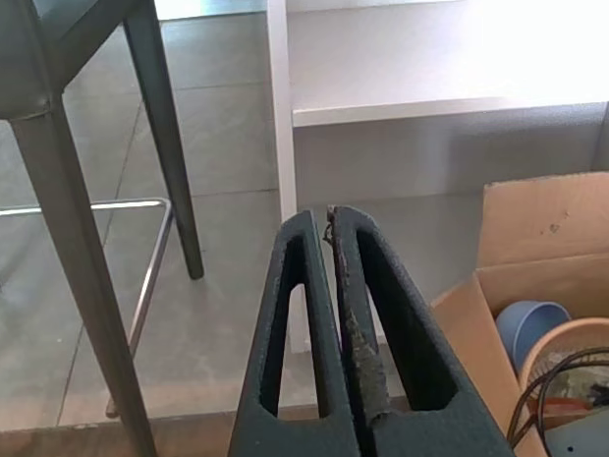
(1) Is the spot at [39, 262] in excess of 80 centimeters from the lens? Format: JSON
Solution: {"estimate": true}
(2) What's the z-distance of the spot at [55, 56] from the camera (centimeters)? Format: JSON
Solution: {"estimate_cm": 50.1}
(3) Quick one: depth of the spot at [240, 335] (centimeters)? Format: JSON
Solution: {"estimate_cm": 94.8}
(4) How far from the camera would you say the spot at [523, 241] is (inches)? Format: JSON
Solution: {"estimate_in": 26.6}
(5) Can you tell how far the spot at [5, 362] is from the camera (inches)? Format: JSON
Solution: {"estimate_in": 36.5}
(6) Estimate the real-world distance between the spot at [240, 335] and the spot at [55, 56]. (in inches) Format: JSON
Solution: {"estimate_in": 21.5}
